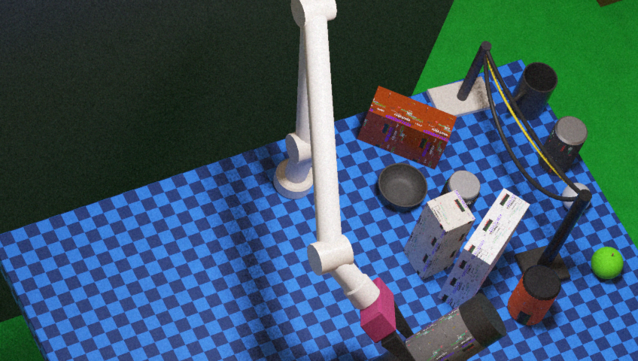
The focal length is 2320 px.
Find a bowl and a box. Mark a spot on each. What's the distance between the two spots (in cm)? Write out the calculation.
Bowl: at (402, 185), depth: about 443.9 cm
Box: at (439, 234), depth: about 421.4 cm
Offset across the image: about 10.6 cm
Depth offset = 443.9 - 421.4 = 22.5 cm
Straight-line distance = sqrt(offset across the image^2 + depth offset^2) = sqrt(10.6^2 + 22.5^2) = 24.9 cm
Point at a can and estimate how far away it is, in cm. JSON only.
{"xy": [564, 143], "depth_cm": 442.8}
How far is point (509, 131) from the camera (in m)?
4.56
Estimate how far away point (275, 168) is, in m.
4.40
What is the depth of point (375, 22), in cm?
476.8
